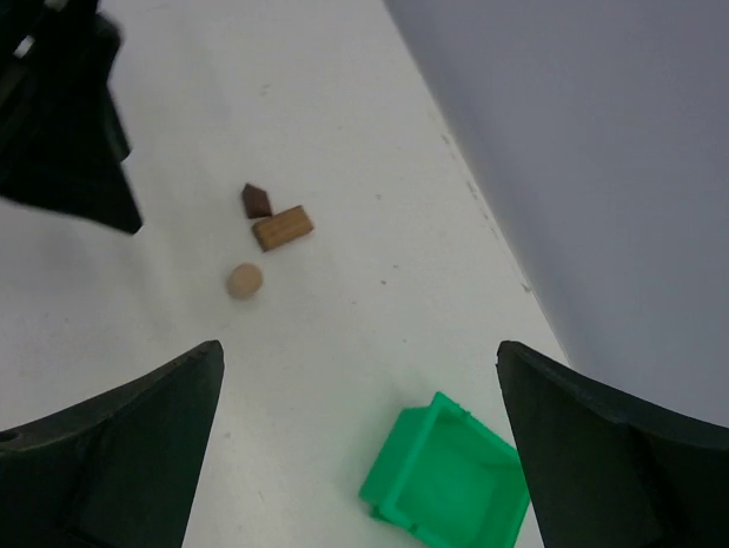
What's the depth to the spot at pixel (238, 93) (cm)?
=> Approx. 52.5 cm.
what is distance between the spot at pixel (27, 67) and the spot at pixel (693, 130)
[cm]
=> Approx. 53.0 cm.
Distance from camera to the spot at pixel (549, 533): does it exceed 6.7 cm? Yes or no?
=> Yes.
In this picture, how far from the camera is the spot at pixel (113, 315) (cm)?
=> Approx. 40.8 cm.
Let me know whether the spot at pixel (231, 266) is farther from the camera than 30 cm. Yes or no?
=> Yes.
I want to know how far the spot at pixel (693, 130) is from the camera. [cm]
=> Approx. 44.6 cm.
